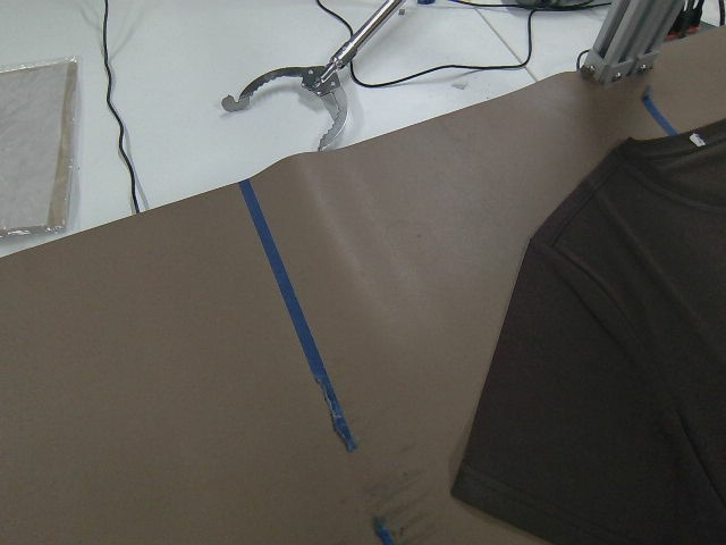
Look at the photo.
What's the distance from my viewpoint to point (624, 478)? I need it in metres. 0.356
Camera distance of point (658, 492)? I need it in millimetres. 351
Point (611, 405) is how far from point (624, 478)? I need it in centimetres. 5.0
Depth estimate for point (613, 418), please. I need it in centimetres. 37.6
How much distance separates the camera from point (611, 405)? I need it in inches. 15.0
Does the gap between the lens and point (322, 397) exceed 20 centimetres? Yes
